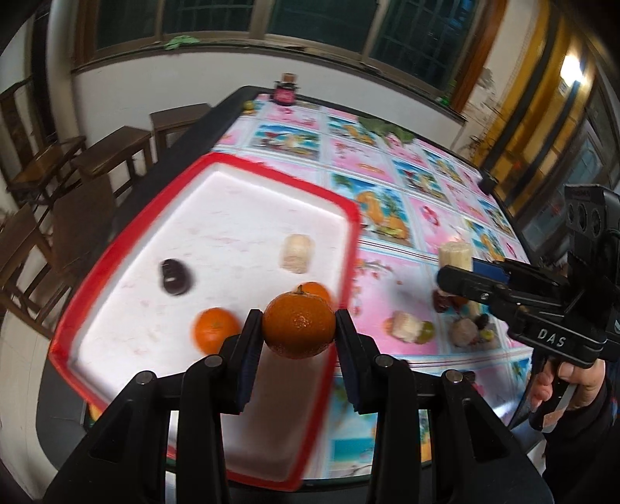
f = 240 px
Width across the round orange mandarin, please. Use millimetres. ~35 millimeters
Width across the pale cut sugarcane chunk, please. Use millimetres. ~29 millimeters
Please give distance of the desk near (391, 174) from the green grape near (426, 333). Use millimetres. ~326 millimeters
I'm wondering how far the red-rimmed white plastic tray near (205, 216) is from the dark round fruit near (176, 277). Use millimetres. ~94 millimeters
